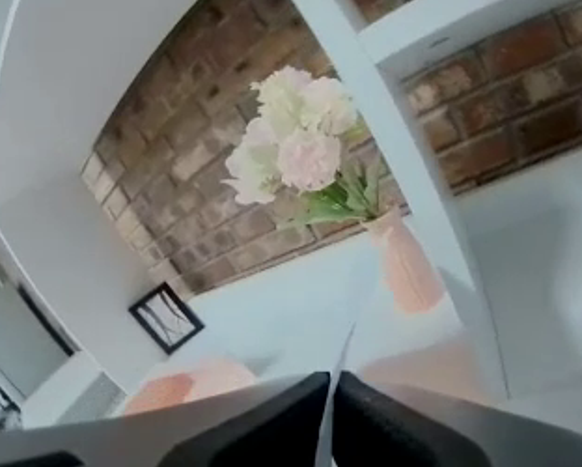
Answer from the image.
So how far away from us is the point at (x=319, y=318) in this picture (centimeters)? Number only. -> 43
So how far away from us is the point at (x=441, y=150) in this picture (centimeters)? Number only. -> 37
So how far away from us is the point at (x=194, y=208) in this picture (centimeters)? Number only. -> 63
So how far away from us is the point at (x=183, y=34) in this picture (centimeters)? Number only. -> 45
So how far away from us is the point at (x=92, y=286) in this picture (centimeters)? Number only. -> 59
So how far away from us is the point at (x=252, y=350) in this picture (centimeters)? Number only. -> 47
